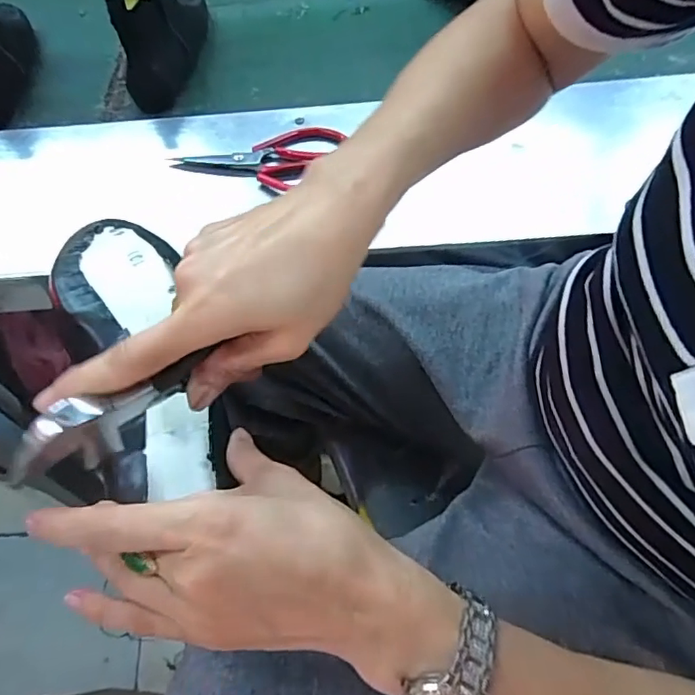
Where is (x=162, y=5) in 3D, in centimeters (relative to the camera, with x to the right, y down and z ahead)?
(-22.6, -41.7, 59.9)

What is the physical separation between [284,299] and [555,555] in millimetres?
284

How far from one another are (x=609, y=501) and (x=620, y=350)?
0.335 ft

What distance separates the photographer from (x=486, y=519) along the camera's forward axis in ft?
1.424

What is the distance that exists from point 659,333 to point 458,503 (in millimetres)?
259

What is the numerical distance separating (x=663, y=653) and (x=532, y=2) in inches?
15.55

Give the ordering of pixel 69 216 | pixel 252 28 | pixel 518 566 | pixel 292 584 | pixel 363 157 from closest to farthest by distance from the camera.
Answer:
pixel 292 584 < pixel 363 157 < pixel 518 566 < pixel 69 216 < pixel 252 28

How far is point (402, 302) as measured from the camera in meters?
0.481

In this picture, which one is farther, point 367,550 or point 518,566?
point 518,566

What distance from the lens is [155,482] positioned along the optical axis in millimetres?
282

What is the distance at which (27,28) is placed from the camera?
715 mm

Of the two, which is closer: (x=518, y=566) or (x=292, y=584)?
(x=292, y=584)

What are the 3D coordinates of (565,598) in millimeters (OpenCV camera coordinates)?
(139, 160, 373)

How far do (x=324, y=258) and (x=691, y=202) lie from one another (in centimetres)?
14.4

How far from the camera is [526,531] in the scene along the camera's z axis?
0.418 metres

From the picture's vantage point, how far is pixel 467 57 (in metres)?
0.290

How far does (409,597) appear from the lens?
0.227 meters

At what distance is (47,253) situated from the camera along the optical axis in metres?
0.579

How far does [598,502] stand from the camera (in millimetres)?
380

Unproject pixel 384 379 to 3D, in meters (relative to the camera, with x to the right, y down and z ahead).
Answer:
(0.030, 0.027, 0.479)

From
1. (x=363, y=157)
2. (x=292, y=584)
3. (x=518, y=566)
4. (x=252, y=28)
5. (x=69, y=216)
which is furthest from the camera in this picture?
(x=252, y=28)

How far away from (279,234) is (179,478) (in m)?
0.143

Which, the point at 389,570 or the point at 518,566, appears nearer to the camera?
the point at 389,570
